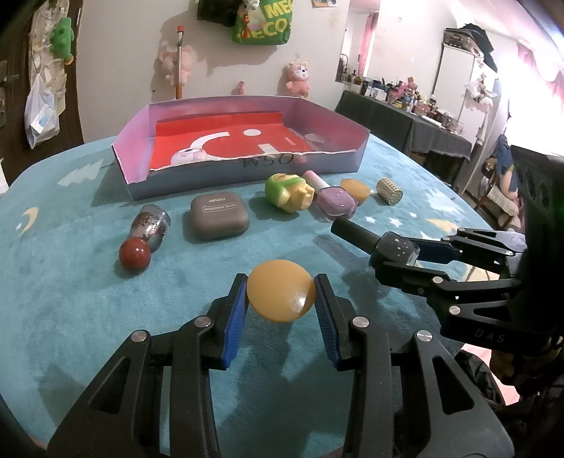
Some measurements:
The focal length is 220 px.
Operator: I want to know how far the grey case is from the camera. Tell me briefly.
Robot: Approximately 0.175 metres.
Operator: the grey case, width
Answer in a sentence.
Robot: I'd say 0.047 metres.
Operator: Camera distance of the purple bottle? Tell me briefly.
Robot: Depth: 0.211 metres.
